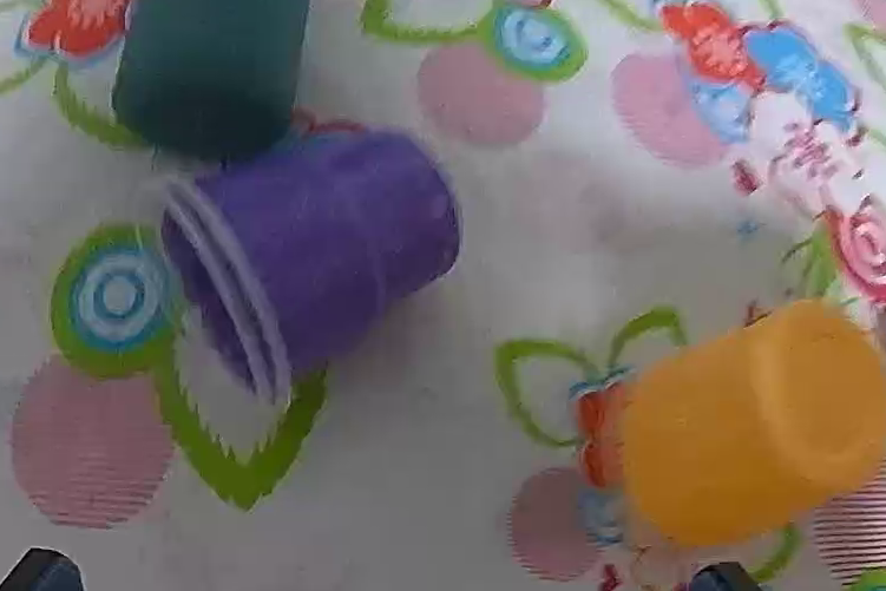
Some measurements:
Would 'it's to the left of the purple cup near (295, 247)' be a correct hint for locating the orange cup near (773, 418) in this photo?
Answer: no
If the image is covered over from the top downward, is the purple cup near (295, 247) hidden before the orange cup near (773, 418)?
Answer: yes
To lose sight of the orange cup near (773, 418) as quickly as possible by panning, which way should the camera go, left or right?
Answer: left
